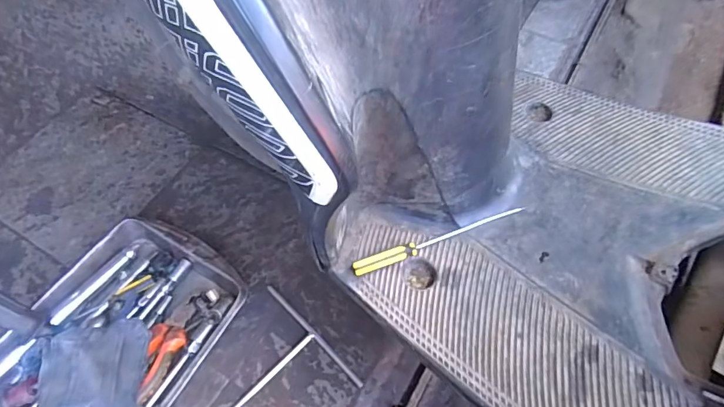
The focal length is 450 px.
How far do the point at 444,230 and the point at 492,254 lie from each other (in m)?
0.05

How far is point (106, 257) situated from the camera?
2.205 ft

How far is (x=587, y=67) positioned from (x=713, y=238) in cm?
63.2

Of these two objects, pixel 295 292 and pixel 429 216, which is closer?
pixel 429 216

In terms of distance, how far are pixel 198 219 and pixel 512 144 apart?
0.50 meters

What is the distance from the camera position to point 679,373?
14.41 inches

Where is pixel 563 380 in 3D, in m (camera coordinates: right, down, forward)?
(0.169, 0.148, 0.379)

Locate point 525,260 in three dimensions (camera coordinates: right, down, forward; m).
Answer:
(0.161, 0.056, 0.444)

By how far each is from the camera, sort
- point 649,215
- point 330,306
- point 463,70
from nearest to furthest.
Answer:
point 463,70 < point 649,215 < point 330,306

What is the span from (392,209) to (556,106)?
0.25 meters

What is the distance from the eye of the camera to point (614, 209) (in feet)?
1.52

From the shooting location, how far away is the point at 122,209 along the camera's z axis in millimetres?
753

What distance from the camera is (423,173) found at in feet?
1.35

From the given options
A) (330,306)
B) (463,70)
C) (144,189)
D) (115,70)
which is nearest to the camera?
(463,70)

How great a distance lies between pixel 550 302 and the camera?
0.42 meters

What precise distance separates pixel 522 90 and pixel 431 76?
0.947 feet

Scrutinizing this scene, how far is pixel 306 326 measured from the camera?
64.1cm

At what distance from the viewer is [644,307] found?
407 mm

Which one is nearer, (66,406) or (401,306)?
(401,306)

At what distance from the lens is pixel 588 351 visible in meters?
0.39

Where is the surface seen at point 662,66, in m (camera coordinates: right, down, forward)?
(0.652, -0.298, 0.981)

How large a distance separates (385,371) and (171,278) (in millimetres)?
334
